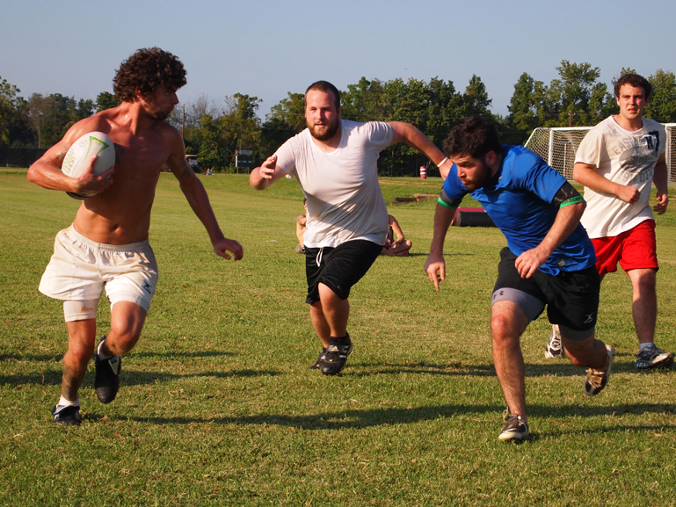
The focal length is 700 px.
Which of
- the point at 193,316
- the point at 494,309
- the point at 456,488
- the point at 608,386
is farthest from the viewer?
the point at 193,316

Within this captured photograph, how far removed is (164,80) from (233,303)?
4.57 m

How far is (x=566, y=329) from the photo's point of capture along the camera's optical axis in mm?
4484

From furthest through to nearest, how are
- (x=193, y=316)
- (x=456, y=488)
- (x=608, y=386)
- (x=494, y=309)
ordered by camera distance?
(x=193, y=316) > (x=608, y=386) > (x=494, y=309) > (x=456, y=488)

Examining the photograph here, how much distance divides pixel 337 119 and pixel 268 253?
27.3 ft

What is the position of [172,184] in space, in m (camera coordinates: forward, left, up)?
(50.95, 11.94, 5.02)

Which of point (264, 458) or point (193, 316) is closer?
point (264, 458)

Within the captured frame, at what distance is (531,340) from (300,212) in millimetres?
22914

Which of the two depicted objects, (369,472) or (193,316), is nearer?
(369,472)

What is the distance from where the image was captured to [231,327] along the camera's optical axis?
725cm

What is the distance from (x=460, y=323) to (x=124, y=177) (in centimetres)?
449

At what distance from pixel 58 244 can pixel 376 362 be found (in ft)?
9.29

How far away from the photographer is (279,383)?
5.34m

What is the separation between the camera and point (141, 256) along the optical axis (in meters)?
4.50

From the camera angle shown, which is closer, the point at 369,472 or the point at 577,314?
the point at 369,472

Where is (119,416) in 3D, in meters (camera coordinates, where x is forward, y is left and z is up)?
(4.53, 1.41, -1.05)

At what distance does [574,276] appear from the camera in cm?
434

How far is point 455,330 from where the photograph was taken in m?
7.37

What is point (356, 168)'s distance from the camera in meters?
5.56

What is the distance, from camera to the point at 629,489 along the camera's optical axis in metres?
3.52

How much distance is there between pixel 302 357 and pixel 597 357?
255 centimetres

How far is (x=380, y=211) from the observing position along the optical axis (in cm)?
585

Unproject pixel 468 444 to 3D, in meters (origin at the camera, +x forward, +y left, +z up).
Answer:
(4.11, -0.77, -1.13)
